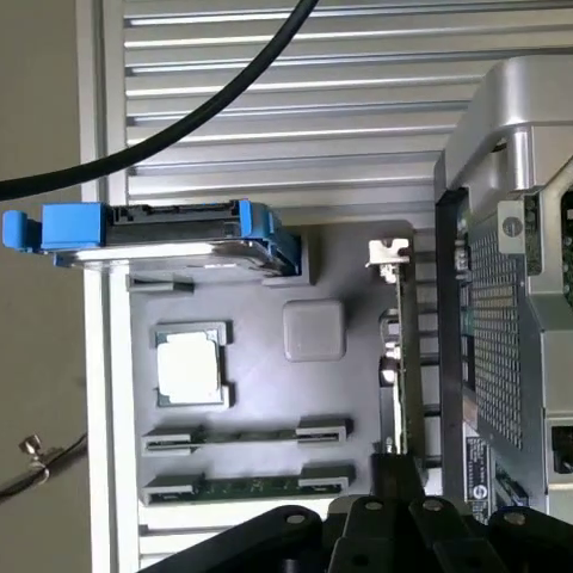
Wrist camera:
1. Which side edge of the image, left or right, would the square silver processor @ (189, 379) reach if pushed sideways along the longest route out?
right
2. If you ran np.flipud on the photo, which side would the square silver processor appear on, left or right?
left
